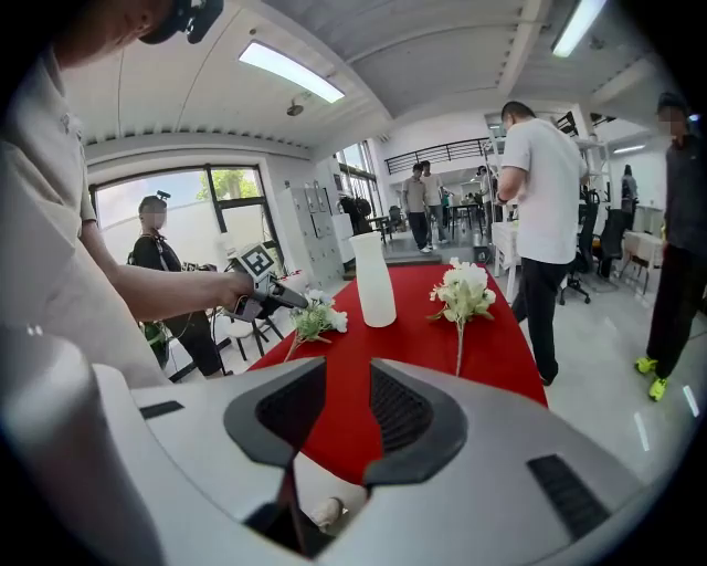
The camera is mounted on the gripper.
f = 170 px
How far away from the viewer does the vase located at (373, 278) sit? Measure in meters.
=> 0.39 m
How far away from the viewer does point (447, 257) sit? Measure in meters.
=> 2.80 m
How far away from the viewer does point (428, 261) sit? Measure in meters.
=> 2.72 m
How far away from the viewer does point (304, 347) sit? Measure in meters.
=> 0.42 m
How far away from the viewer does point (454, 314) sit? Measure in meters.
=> 0.32 m
